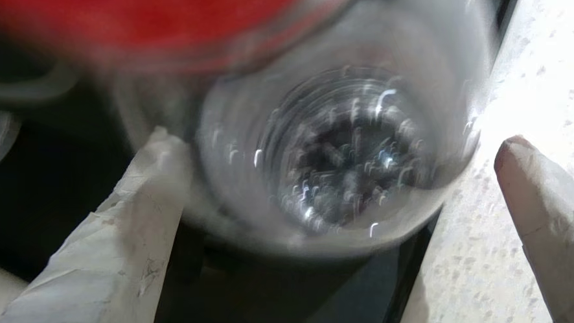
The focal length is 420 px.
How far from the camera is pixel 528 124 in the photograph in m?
0.189

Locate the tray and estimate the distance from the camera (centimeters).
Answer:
(282, 314), 19.9 centimeters

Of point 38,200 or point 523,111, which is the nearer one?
point 523,111

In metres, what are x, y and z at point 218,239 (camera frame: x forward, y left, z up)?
(0.215, 0.035, -0.040)

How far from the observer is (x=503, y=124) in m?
0.192

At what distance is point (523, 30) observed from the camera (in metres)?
0.198

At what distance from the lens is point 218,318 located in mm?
208

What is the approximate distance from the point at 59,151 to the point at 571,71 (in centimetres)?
27.9

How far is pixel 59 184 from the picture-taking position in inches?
9.82

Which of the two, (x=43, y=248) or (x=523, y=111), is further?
(x=43, y=248)

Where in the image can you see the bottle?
(347, 158)

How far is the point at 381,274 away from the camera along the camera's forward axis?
189 mm

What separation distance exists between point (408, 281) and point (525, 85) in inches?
4.29

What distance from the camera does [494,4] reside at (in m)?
0.201

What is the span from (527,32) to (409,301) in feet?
0.467

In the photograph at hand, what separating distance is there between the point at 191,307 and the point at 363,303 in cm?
8.8

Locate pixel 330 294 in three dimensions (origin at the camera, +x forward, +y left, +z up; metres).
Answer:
(0.195, -0.021, -0.064)

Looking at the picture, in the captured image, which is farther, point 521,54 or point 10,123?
point 10,123

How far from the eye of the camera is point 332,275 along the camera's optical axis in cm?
19.6
